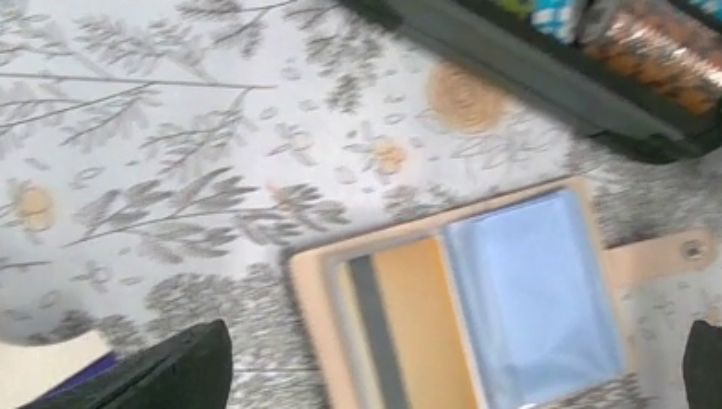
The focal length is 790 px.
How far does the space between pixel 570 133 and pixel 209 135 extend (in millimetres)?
178

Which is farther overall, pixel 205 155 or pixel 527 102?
pixel 527 102

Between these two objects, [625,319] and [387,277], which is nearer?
[387,277]

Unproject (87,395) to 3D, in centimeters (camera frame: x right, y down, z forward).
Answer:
(-3.5, 2.5, 10.8)

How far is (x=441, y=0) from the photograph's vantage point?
0.322 m

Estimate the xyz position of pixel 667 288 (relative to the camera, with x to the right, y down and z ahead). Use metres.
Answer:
(0.165, 0.045, 0.407)

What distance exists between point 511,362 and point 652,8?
6.78 inches

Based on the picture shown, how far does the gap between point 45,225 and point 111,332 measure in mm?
47

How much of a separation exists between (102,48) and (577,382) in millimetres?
253

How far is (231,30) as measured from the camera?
34.8cm

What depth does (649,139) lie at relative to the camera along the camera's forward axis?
363 mm

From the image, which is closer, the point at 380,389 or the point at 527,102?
the point at 380,389

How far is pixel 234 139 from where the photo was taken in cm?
34.3

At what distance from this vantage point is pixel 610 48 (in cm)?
33.8

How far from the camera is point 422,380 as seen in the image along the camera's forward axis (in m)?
0.345

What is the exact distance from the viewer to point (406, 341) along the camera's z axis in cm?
34.4

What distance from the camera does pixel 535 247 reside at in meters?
0.371
